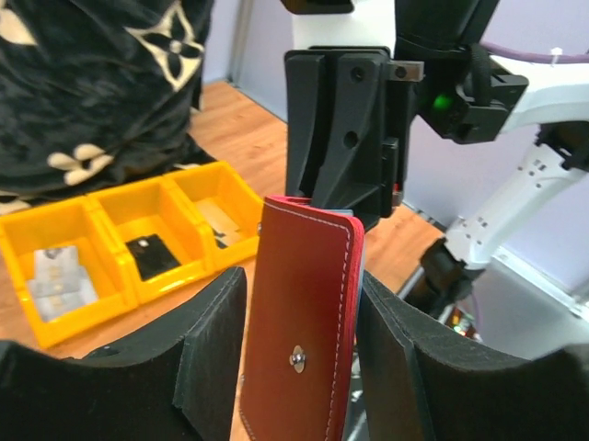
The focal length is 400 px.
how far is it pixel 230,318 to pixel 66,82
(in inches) 22.6
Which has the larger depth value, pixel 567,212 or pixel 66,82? pixel 567,212
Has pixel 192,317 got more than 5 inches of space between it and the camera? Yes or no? No.
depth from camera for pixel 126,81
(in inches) 23.0
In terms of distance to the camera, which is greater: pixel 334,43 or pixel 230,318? pixel 334,43
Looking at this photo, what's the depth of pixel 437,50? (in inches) 10.3
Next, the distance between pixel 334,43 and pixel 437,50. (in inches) 3.6
